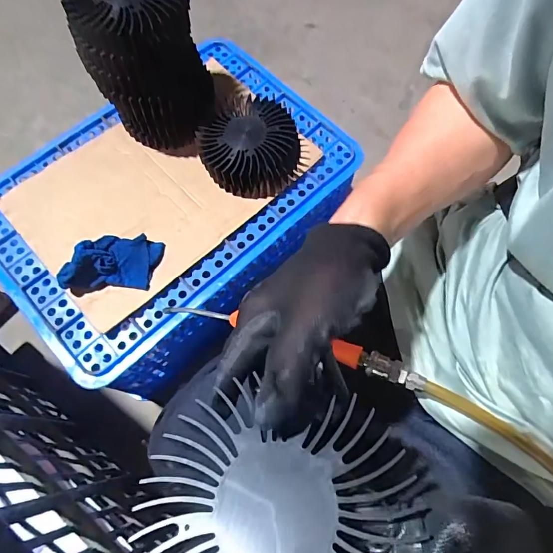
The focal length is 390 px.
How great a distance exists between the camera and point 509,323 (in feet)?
1.070

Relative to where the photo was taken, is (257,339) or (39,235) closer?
(257,339)

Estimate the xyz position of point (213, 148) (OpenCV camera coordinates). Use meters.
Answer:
(-0.099, -0.200, 0.611)

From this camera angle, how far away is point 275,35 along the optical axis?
3.379 ft

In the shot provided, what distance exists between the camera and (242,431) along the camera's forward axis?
0.246 meters

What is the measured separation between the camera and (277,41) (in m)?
1.040

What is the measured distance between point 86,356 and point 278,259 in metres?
0.346

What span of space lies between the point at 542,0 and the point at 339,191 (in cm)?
48.4

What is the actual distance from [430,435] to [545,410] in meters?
0.096

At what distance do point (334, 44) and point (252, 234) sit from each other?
2.677 feet

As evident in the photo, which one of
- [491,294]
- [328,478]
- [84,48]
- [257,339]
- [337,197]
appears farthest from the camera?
[337,197]

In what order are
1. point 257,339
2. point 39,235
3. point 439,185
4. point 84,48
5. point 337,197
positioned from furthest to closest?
point 337,197, point 39,235, point 84,48, point 439,185, point 257,339

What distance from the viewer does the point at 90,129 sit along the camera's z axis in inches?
26.75

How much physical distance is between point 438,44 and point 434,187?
0.112m

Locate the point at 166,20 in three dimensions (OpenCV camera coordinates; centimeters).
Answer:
(-14.3, -33.3, 50.7)

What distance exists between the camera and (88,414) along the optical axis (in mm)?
664

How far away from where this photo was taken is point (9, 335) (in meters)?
0.750

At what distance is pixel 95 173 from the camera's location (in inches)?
25.32

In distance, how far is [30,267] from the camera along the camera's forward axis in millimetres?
588

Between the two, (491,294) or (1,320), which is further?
(1,320)

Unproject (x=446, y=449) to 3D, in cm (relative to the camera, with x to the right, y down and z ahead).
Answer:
(15.4, 15.6, 35.3)

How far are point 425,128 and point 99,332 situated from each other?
49.0 centimetres

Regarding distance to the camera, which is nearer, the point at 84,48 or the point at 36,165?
the point at 84,48
